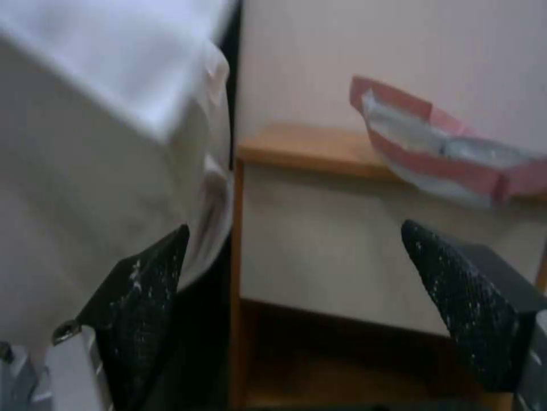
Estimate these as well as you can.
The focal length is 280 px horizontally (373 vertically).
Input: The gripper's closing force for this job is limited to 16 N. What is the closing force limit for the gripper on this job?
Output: 16 N
Input: What depth does the camera see the table at (302,149) at? Roughly is fine. Tell me briefly.
Output: Depth: 367 millimetres.
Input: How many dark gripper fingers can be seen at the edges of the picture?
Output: two
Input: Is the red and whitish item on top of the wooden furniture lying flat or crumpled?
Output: It is crumpled.
Input: Between the table at (302,149) and the spot at pixel (421,311), what's the distance? Roughly is fine. Tell me briefly.
Output: Somewhere around 229 millimetres.
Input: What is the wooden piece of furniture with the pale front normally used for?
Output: storing things
